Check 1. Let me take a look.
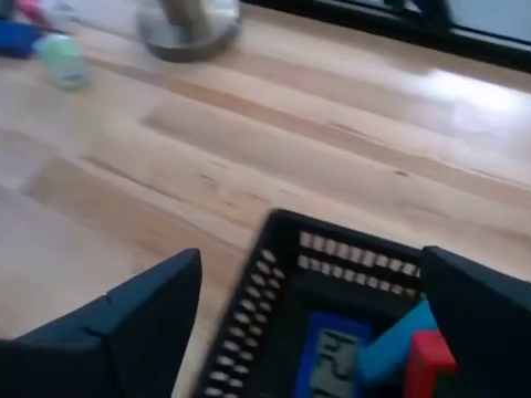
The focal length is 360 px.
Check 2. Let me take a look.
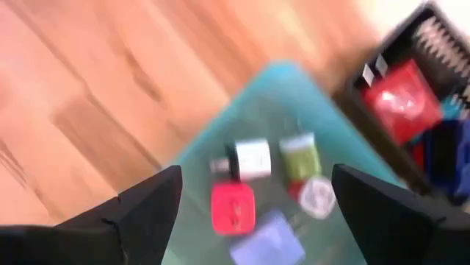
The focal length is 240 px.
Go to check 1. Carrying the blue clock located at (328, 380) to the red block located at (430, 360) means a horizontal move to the right in the frame.
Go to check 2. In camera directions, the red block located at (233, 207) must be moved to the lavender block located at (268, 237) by 3.0 centimetres right, 3.1 centimetres down and 1.6 centimetres forward.
